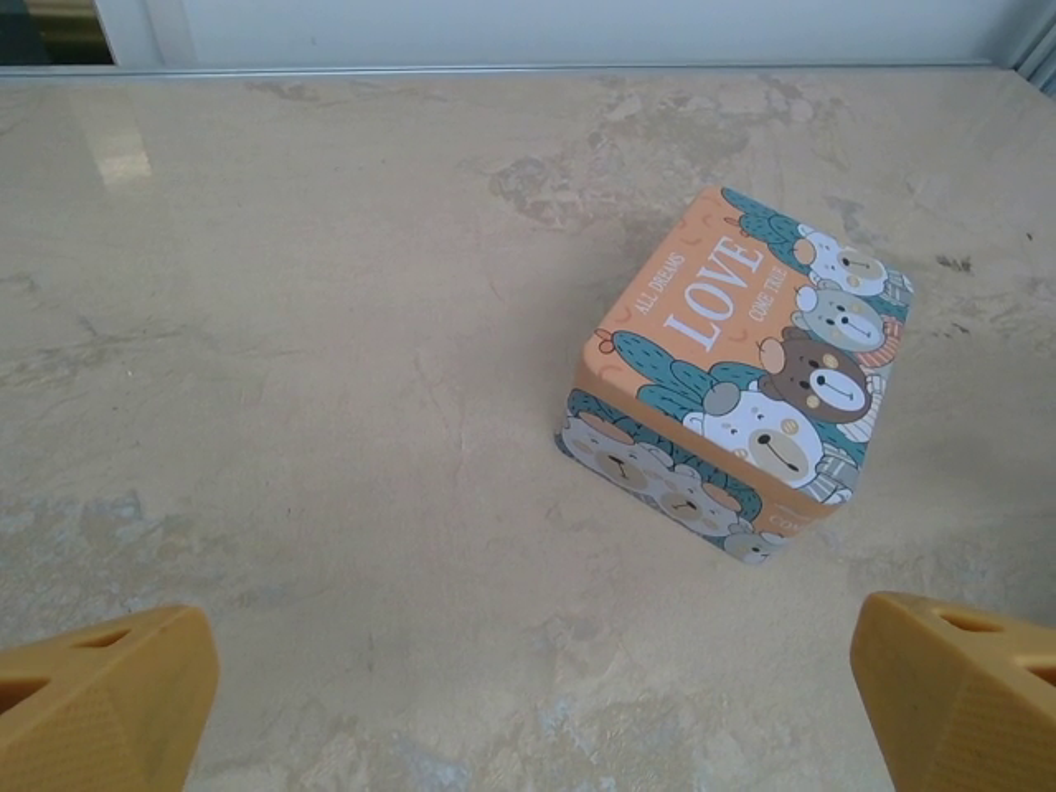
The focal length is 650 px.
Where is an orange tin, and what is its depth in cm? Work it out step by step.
Pixel: (728, 395)
Endpoints: (620, 299), (867, 443)
Size in the image = √((867 - 620)² + (443 - 299)²) = 286 px
Physical size ≈ 12.7 cm
Depth = focal length · physical size / size in the image = 650 · 12.7 / 286 = 28.9 cm
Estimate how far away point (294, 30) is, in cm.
56.4
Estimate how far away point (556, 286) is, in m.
0.412
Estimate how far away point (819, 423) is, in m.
0.283
